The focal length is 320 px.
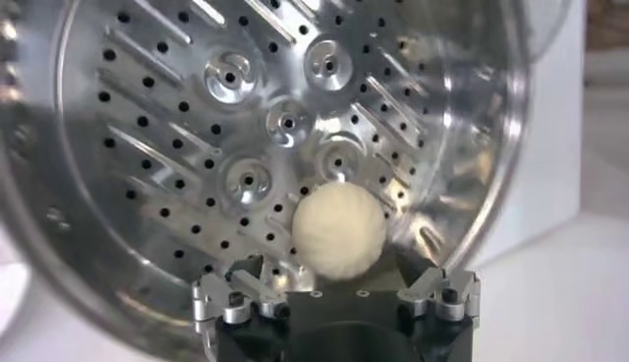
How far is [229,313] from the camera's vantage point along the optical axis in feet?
0.466

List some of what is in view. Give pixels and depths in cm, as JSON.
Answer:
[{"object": "tray", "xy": [198, 148], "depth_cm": 22.4}]

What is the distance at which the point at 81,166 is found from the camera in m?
0.194

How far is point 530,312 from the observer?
463mm

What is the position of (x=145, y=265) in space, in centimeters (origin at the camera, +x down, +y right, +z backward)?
(5.4, -11.9, -22.4)

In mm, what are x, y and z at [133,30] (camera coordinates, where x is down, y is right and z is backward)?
(-94, -110, -192)

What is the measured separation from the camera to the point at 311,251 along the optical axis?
23.8cm

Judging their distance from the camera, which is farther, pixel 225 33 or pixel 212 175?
pixel 212 175

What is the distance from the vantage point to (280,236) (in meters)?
0.261

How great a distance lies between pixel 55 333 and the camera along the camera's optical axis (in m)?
0.359

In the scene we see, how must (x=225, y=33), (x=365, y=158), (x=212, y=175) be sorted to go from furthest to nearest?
(x=365, y=158), (x=212, y=175), (x=225, y=33)

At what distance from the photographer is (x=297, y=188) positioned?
255mm

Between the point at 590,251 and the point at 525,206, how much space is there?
4.82 inches

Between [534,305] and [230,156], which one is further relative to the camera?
[534,305]

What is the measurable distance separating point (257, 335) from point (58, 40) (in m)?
0.181

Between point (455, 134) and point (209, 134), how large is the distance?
200 millimetres

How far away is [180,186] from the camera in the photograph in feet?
0.744

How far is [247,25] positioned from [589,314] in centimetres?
55.0
